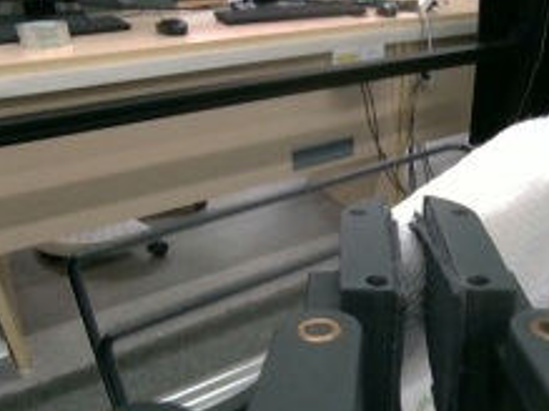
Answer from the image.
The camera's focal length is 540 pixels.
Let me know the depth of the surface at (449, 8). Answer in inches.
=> about 65.3in
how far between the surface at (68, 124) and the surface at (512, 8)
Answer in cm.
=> about 108.9cm
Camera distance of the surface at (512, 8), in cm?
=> about 133.0cm
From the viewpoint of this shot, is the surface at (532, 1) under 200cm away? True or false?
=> true
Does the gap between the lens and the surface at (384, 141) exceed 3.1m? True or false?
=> false
